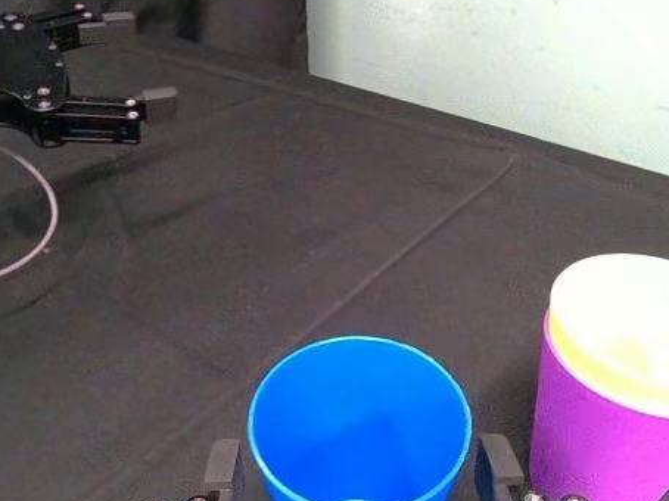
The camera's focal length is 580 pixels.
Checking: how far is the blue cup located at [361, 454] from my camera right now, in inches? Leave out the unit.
8.5
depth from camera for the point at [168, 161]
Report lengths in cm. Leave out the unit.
48.3
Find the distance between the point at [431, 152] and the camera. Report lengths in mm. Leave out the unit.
482
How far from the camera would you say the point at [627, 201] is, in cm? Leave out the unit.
41.2
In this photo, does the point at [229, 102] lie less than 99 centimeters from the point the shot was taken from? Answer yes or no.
yes
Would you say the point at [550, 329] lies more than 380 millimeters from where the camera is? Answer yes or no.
no
